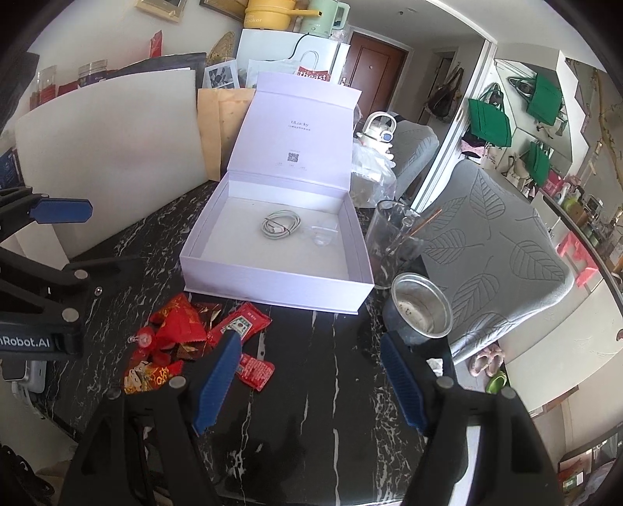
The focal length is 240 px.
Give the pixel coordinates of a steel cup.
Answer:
[422,311]

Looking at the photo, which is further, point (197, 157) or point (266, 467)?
point (197, 157)

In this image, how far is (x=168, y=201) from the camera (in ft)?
1.203

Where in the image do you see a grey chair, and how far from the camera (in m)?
[495,253], 0.397 m

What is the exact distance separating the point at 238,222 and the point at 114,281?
0.973ft

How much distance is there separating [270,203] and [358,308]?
0.826 feet

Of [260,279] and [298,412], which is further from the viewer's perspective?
[260,279]

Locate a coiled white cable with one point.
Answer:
(280, 228)

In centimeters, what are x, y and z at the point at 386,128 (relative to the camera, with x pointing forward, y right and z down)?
(55.1, 20.9, -38.8)

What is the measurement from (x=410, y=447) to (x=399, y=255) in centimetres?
23.5

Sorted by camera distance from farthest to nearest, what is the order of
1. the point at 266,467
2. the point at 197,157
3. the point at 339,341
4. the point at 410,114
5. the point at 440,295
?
the point at 410,114
the point at 197,157
the point at 440,295
the point at 339,341
the point at 266,467

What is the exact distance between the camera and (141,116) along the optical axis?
24.5 cm

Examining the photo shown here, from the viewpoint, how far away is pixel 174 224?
34.0 cm

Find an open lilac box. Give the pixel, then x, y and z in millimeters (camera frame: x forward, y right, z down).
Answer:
(272, 281), at (258, -41, 14)

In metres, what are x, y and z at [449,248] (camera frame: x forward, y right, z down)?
(0.500, 0.334, -0.050)

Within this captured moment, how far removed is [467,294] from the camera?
0.423 m

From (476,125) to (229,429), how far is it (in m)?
2.131

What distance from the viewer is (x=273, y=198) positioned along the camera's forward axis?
423mm

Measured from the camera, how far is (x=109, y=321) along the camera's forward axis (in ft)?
0.678

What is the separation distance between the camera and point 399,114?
9.485 feet

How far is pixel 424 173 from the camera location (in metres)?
1.874
